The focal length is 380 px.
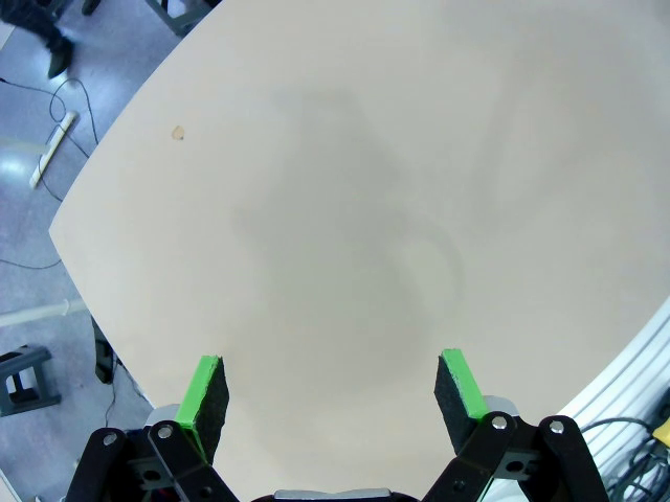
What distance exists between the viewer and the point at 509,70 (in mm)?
312

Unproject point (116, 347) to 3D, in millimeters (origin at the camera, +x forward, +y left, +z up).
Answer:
(419, 275, -114)

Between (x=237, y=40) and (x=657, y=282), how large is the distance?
0.523 metres

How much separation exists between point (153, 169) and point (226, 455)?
0.343 meters

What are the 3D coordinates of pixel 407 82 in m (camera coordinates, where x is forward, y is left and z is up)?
(0.335, -0.071, 0.169)

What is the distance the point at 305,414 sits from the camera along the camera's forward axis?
36.7 cm

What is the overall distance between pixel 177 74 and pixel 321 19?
0.595ft

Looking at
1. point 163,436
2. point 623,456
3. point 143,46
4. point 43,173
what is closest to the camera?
point 163,436

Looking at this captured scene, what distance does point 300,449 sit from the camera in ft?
1.213

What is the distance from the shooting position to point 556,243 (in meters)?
0.310

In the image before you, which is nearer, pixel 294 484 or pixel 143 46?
pixel 294 484

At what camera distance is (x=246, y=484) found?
38.6cm

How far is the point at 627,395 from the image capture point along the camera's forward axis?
0.407 metres

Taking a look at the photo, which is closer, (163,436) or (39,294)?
(163,436)

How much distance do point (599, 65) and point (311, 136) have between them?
316mm

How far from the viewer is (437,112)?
330 mm

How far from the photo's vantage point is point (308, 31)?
1.161ft

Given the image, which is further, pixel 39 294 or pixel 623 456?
pixel 39 294

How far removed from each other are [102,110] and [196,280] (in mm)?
1575

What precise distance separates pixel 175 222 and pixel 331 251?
179 mm

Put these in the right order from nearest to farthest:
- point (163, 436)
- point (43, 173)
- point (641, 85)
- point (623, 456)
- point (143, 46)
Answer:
point (163, 436), point (641, 85), point (623, 456), point (143, 46), point (43, 173)

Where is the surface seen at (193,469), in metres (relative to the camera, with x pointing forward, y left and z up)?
(0.079, 0.034, -0.052)

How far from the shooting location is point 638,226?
289mm
